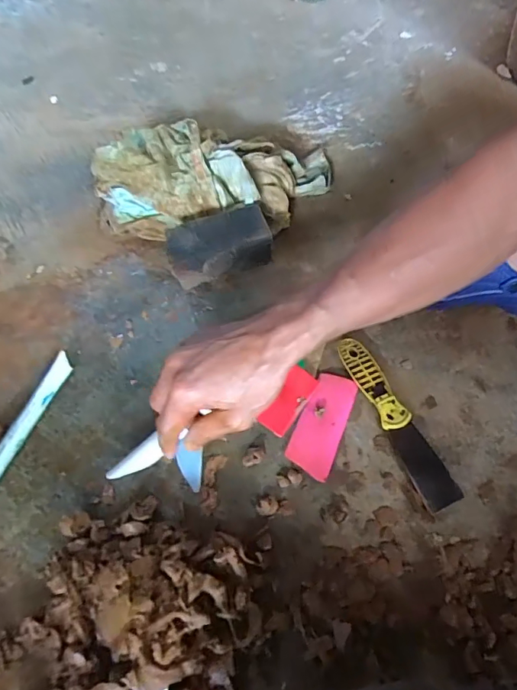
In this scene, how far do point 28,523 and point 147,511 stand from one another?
0.112m

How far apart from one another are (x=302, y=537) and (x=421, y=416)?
16.7 cm

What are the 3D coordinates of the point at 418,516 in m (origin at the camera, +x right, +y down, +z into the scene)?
(0.145, 0.155, 0.392)

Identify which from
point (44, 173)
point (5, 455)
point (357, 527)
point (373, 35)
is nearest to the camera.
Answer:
point (357, 527)

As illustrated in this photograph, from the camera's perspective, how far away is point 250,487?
0.429m

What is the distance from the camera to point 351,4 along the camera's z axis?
89.8 cm

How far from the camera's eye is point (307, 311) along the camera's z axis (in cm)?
35.4

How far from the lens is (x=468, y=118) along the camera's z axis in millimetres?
685

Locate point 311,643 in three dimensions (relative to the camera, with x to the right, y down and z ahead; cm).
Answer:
(4.3, 23.1, 34.5)

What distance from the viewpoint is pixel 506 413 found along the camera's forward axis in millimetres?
434

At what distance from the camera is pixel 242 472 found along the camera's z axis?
0.436m

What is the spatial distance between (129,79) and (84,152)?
187 millimetres

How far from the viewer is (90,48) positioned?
917mm

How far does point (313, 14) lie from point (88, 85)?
43.9 cm

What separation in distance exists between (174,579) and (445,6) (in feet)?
3.548

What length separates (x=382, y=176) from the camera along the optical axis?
25.00 inches

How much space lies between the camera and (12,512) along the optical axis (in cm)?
44.5

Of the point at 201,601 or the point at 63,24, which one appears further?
the point at 63,24

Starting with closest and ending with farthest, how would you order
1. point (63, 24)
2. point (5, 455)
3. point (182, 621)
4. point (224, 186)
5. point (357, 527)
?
1. point (182, 621)
2. point (357, 527)
3. point (5, 455)
4. point (224, 186)
5. point (63, 24)

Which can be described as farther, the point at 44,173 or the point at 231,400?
the point at 44,173

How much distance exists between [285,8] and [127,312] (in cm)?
72.9

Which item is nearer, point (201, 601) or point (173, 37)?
point (201, 601)

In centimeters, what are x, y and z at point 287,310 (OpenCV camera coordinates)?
(2.5, -2.6, 36.4)
